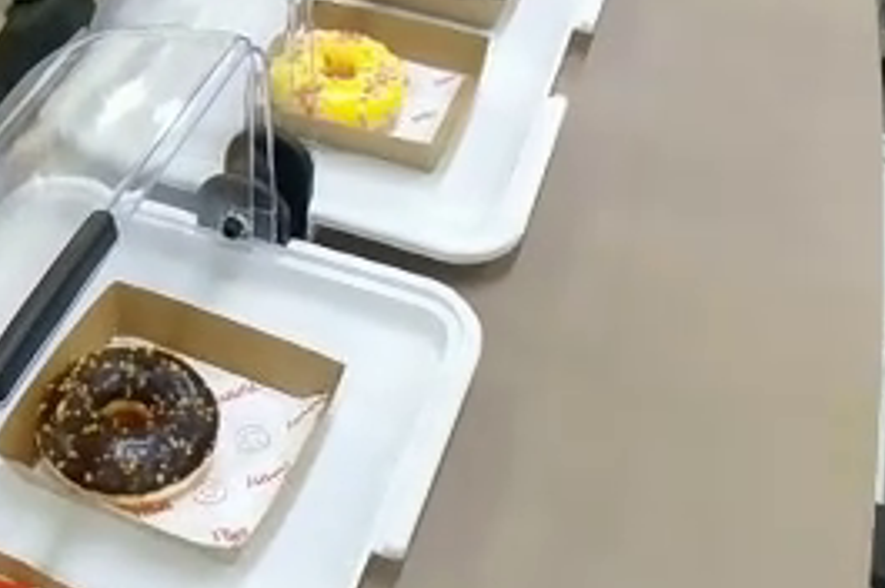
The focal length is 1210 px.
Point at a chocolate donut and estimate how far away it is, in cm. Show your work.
Pixel: (128, 432)
Edges: (47, 390), (208, 455)
Span in the image = sqrt((208 - 47)^2 + (455 - 390)^2) = 174 px
Physical span: about 9.1 cm
Distance from the camera = focal length * physical span / span in the image = 1210 * 9.1 / 174 = 63.3 cm
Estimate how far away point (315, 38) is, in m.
0.826
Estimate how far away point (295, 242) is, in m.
0.704
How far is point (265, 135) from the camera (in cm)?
67.2
